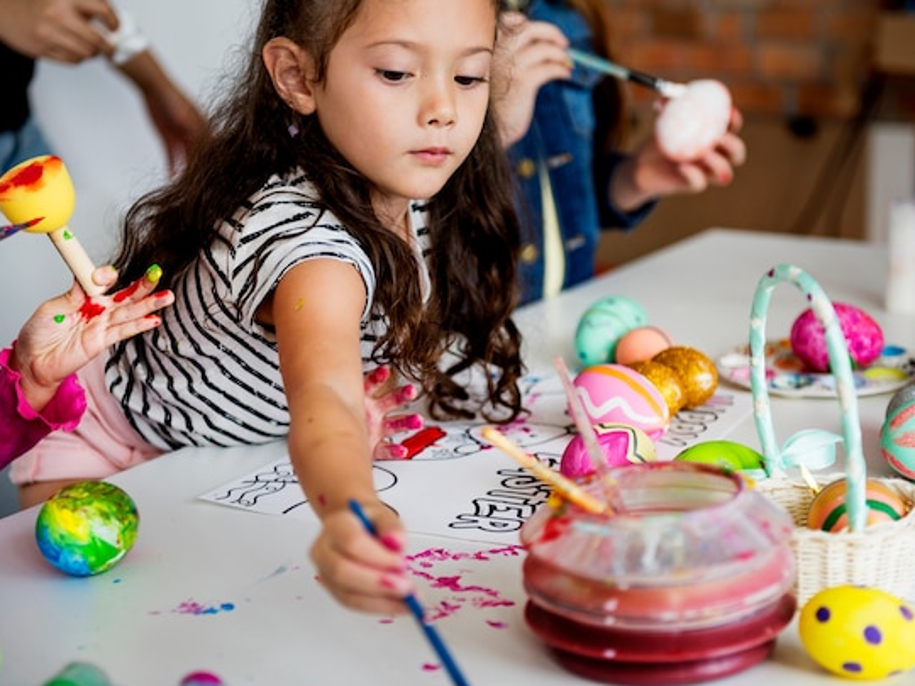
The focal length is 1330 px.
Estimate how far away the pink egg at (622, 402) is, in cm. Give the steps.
Edges: (576, 388), (669, 410)
Actual span ≈ 8.7 cm
Span in pixels = √((669 − 576)² + (410 − 388)²) = 96 px
Distance = focal length × actual span / span in pixels = 1330 × 8.7 / 96 = 120.5 cm
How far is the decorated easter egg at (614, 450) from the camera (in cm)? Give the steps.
Edges: (559, 464), (653, 441)
Actual span ≈ 8.0 cm
Span in pixels = √((653 − 559)² + (464 − 441)²) = 97 px
Distance = focal length × actual span / span in pixels = 1330 × 8.0 / 97 = 109.7 cm
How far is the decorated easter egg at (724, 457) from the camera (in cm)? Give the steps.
Edges: (679, 452), (764, 468)
Actual span ≈ 6.9 cm
Span in pixels = √((764 − 679)² + (468 − 452)²) = 86 px
Distance = focal length × actual span / span in pixels = 1330 × 6.9 / 86 = 106.7 cm
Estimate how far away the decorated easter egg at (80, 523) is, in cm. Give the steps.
Edges: (34, 527), (139, 527)
Actual span ≈ 7.7 cm
Span in pixels = 139 − 34 = 105 px
Distance = focal length × actual span / span in pixels = 1330 × 7.7 / 105 = 97.5 cm
